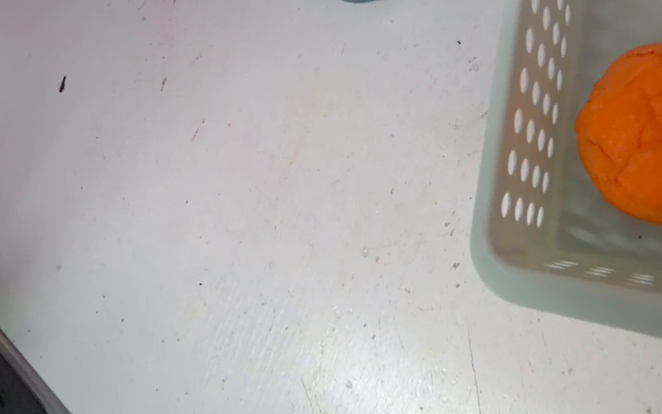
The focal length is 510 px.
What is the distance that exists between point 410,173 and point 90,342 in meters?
0.281

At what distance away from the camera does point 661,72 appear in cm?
16.1

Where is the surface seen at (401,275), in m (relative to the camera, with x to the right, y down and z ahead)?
(0.040, 0.034, 0.281)

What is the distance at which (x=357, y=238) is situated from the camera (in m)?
0.301

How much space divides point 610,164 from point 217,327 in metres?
0.264

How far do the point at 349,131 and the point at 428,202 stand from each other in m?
0.067

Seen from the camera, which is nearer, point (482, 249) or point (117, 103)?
point (482, 249)

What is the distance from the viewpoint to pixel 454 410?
0.257 meters

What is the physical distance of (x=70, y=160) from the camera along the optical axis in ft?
1.540

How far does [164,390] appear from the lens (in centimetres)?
37.5

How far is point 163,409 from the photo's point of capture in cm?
37.3

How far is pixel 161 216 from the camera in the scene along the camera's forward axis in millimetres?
397

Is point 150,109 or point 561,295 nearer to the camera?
point 561,295

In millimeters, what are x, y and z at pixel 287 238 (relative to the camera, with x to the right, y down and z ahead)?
(-24, 17, 330)

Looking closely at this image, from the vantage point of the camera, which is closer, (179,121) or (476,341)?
(476,341)

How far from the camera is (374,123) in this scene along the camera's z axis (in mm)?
302

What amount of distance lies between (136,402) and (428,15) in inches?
12.17

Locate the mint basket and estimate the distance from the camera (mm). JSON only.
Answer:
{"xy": [541, 26], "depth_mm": 189}
